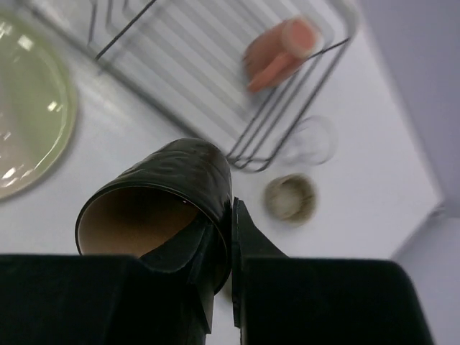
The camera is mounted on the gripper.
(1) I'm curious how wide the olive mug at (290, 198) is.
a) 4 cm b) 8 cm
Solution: b)
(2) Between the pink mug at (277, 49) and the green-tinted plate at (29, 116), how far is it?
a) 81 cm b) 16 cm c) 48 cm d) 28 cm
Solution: d)
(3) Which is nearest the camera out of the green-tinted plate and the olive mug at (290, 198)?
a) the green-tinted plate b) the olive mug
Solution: a)
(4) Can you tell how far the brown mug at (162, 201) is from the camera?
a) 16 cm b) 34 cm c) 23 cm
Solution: a)
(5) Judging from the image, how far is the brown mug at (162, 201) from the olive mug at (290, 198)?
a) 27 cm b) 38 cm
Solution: a)
